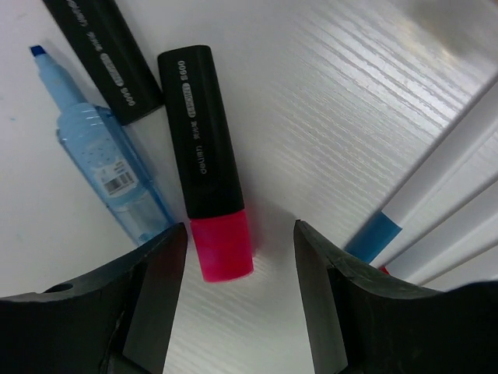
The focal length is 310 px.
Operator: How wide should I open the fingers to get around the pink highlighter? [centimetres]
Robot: 2.6 cm.
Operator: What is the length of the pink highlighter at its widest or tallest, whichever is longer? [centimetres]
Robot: 10.6 cm.
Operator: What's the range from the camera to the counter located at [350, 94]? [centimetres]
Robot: 13.5 cm.
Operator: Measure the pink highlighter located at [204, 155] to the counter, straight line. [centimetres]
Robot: 7.0 cm.
